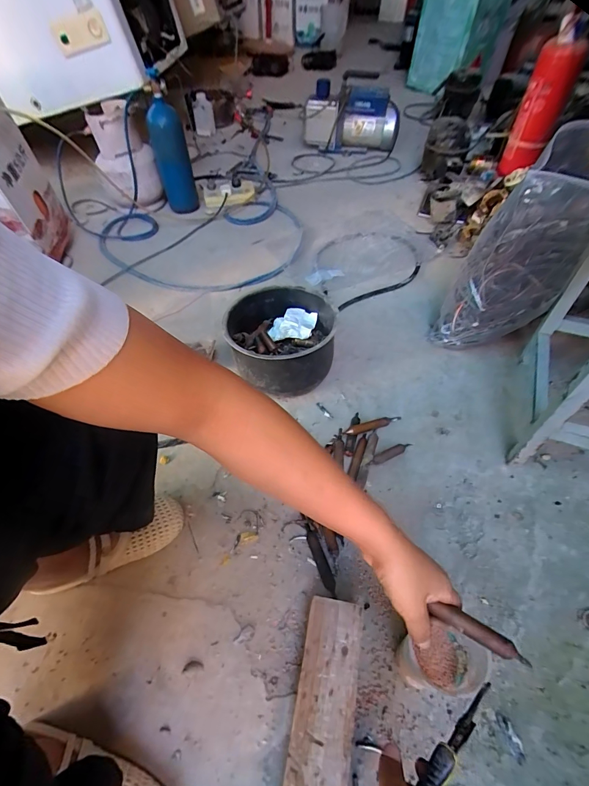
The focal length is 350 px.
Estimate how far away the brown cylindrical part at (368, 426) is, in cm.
70.5
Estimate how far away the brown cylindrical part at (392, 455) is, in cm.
68.2
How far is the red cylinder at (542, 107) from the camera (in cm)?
113.6
